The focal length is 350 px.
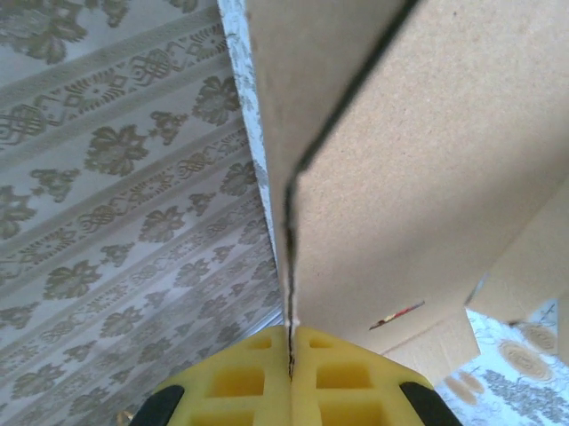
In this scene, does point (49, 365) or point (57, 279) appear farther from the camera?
point (49, 365)

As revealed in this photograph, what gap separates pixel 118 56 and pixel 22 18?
7.6 centimetres

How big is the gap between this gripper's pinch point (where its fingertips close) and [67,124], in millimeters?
355

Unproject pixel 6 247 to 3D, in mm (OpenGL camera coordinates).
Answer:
(-305, -38, -373)

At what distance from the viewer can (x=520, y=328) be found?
0.27 m

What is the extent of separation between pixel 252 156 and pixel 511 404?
1.371 feet

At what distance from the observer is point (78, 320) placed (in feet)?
1.64

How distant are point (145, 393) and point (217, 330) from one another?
19.6 centimetres

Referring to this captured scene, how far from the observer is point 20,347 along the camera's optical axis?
461 millimetres

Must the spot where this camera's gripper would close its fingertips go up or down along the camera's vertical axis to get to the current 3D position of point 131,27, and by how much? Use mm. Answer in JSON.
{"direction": "up", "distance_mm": 213}

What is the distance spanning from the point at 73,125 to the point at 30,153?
48 mm

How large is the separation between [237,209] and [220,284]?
0.609 ft

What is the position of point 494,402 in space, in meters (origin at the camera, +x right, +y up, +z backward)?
(0.217, -0.198, -0.358)

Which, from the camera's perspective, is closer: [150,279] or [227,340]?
[150,279]

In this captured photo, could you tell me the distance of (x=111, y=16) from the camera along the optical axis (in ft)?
1.03

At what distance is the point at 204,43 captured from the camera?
15.07 inches

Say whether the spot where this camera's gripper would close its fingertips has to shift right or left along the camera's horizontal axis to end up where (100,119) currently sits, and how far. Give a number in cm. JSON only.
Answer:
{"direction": "left", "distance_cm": 19.6}

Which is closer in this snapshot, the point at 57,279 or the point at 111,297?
the point at 57,279

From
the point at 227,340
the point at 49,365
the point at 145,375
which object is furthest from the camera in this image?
the point at 227,340

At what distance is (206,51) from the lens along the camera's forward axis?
1.279 ft

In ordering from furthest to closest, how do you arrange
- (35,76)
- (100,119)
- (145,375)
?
(145,375) → (100,119) → (35,76)

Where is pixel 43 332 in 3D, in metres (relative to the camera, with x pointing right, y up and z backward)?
(-0.335, -0.164, -0.471)

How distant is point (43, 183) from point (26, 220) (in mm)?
48

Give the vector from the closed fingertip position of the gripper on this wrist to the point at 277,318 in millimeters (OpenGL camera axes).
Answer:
(-26, -242, -820)

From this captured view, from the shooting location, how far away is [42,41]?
293mm

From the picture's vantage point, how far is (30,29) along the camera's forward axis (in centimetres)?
28.4

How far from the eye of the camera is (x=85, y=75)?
1.075 ft
